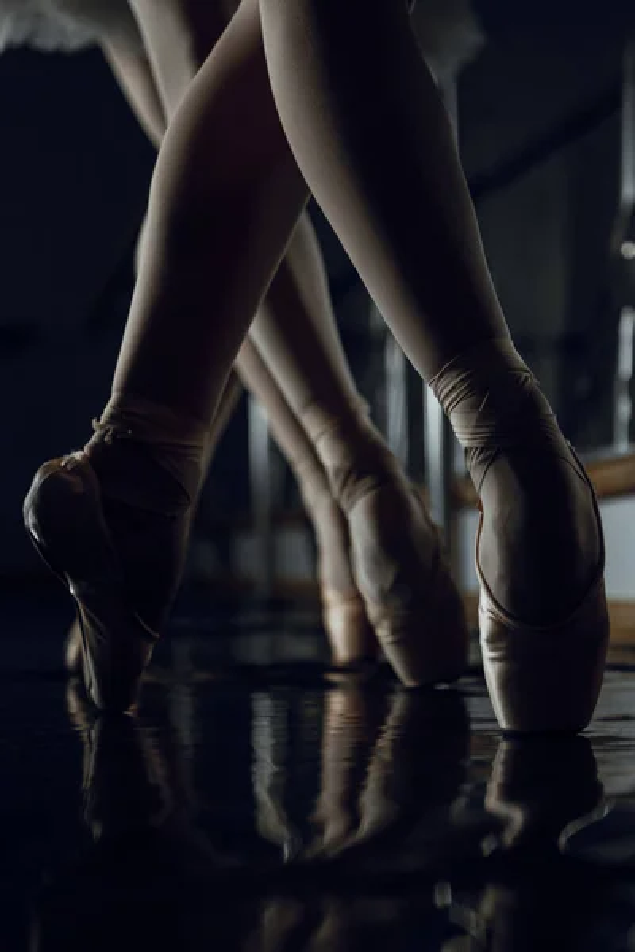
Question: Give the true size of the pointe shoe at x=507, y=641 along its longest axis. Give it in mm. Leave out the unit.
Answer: 230

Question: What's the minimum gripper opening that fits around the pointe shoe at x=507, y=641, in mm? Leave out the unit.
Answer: 75

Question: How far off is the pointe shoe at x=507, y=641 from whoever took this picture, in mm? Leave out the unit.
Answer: 1122

